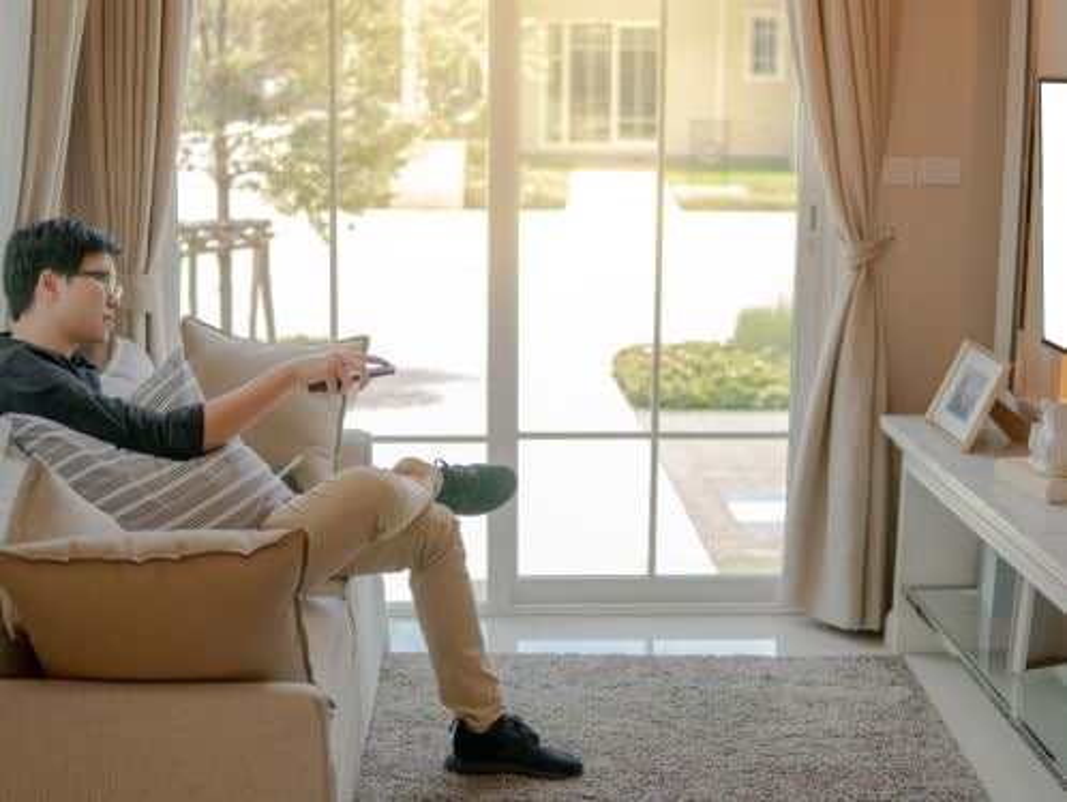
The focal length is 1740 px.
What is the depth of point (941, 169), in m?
5.00
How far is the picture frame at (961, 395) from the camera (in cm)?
458.2
